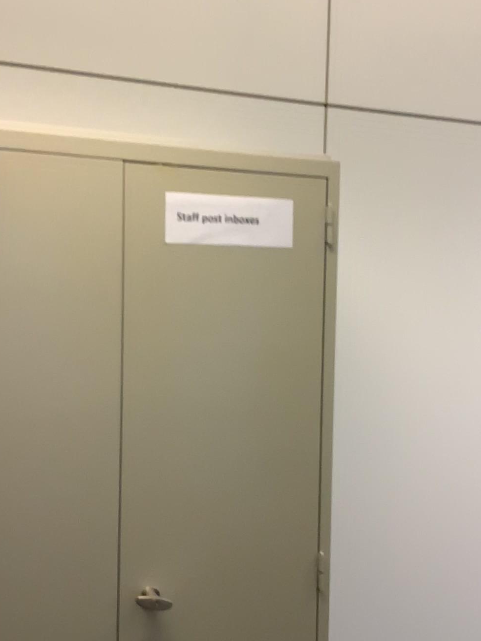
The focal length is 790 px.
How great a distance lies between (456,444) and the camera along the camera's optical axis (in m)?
2.61

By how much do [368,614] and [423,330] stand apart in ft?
3.00

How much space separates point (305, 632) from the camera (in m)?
1.83

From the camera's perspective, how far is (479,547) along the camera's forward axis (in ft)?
8.76

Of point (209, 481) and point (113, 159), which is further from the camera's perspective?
point (209, 481)

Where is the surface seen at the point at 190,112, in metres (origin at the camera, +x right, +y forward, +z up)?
(-0.14, 2.16, 0.57)

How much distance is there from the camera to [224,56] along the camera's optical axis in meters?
2.20

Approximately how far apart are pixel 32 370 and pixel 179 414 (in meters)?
0.32

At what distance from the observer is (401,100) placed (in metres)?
2.44

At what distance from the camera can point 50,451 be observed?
1.57 m

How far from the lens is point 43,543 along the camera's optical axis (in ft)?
5.17

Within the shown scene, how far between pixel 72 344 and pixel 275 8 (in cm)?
123

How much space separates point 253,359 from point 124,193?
452mm

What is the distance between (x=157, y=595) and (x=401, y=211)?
139cm

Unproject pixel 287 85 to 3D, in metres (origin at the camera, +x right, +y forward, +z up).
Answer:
(0.13, 2.29, 0.68)

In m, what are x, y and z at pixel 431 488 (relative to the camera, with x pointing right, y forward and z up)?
(0.62, 2.57, -0.55)

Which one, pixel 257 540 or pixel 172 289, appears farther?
pixel 257 540

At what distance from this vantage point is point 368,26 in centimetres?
237

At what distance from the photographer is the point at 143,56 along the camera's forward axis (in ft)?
6.91

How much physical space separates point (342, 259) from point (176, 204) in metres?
0.87
